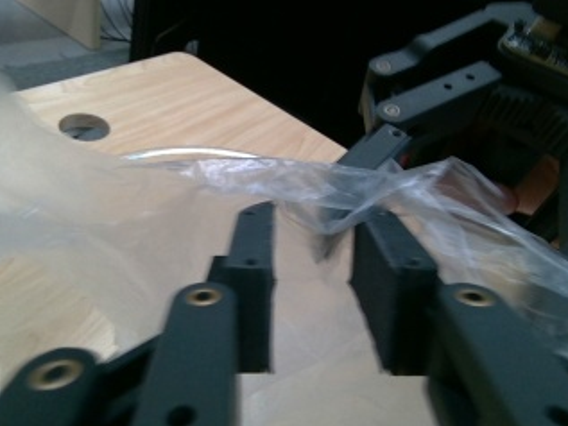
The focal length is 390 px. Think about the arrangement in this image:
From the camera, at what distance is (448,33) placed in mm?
139

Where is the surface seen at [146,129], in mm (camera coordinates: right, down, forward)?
(-156, -94, 437)

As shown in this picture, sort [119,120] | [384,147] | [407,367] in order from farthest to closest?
[119,120], [384,147], [407,367]

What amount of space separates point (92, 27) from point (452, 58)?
2020mm

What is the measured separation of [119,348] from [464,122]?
0.806 ft

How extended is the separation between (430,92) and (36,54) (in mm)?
1971

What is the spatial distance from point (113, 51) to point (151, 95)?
1641mm

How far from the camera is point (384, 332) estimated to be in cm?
8.1

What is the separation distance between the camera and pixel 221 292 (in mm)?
70

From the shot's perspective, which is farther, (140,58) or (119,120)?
(140,58)

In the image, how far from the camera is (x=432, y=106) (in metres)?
0.122

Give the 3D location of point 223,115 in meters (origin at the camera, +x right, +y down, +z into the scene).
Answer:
(-0.080, -0.128, 0.507)

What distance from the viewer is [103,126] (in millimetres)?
419

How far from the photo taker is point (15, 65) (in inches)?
60.27

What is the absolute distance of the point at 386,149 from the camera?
0.103m

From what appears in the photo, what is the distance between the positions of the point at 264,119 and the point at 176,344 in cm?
50.0

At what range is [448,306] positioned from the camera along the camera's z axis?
0.066m

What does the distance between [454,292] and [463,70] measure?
93 millimetres

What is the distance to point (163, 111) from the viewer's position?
1.549ft

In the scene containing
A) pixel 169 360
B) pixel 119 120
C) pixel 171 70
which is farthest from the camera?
pixel 171 70

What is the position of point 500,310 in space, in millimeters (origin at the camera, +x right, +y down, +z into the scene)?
(36, 16, 65)

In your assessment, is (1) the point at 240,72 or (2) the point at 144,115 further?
(1) the point at 240,72

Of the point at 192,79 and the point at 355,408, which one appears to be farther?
the point at 192,79
